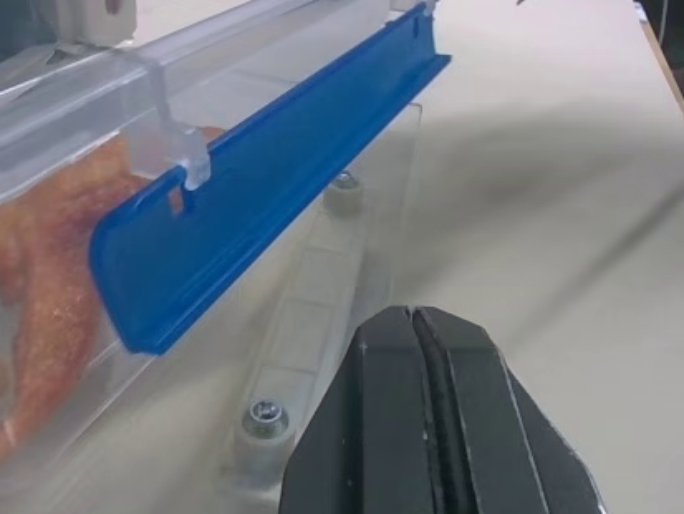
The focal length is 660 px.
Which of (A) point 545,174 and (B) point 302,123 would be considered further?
(A) point 545,174

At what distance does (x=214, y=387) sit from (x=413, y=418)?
0.128 m

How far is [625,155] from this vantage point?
329 millimetres

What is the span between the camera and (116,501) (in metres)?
0.156

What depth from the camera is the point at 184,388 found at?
7.19 inches

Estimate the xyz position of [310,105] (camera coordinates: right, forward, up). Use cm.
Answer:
(-0.8, 16.2, 3.7)

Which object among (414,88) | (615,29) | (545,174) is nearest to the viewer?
(414,88)

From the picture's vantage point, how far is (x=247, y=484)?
162 millimetres

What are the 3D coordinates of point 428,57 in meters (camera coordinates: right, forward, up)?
(0.031, 0.233, 0.070)

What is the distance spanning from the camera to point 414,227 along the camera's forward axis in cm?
25.9

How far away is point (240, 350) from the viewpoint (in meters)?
0.196

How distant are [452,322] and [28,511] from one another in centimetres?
12.2

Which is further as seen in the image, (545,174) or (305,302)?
(545,174)

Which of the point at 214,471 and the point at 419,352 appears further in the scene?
the point at 214,471

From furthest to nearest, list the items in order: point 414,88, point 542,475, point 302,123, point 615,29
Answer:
point 615,29 → point 414,88 → point 302,123 → point 542,475

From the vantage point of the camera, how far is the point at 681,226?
28.3cm

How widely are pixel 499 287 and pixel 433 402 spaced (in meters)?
0.173

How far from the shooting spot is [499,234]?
26.2cm

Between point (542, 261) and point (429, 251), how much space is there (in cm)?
4.5

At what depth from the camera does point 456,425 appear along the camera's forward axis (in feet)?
0.216

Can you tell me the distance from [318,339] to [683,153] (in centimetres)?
24.9

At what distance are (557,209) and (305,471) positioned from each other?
0.796 ft

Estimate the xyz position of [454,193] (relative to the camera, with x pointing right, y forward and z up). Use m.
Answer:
(0.049, 0.283, 0.027)
